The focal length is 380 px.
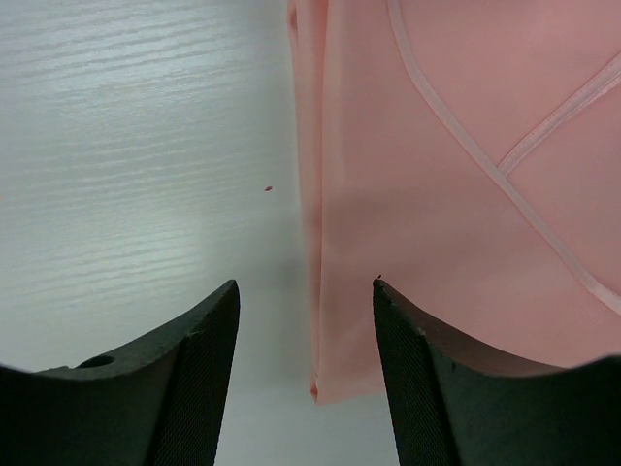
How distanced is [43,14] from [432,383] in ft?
0.662

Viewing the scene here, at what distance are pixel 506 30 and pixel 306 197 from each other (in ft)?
0.432

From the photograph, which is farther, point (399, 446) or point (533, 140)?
point (533, 140)

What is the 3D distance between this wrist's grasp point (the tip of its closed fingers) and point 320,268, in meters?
0.056

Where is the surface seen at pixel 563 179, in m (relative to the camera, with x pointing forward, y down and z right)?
(0.213, -0.031, 0.145)

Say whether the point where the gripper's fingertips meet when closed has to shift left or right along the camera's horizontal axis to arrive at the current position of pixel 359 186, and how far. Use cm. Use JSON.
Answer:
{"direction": "right", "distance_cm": 2.8}

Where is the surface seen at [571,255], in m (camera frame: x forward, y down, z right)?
(0.226, 0.013, 0.159)

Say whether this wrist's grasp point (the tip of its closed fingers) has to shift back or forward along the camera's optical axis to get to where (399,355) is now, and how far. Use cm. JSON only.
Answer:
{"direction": "back", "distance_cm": 4.4}

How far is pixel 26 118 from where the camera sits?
16.6 cm

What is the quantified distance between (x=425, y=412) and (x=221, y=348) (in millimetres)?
63

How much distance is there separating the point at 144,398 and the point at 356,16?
0.178 meters

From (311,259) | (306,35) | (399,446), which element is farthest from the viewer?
(311,259)

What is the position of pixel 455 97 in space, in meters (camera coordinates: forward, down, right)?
(0.193, -0.070, 0.075)

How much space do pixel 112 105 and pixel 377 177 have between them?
130 mm

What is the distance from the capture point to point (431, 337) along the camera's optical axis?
3.49 inches

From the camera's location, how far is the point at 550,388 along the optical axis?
0.144 ft

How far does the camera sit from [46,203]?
0.176 m

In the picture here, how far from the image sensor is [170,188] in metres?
0.183

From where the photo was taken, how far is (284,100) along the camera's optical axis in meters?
0.181

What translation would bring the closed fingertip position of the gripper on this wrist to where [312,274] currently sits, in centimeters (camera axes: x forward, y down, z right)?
(5.6, 0.1, 0.4)

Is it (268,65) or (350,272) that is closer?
(268,65)

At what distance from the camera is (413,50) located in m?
0.184

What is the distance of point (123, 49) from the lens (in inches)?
6.54

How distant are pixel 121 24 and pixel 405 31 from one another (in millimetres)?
129

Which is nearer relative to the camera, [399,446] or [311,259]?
[399,446]

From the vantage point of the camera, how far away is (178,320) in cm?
10.3

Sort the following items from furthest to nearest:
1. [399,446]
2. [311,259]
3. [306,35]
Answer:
[311,259] > [306,35] > [399,446]
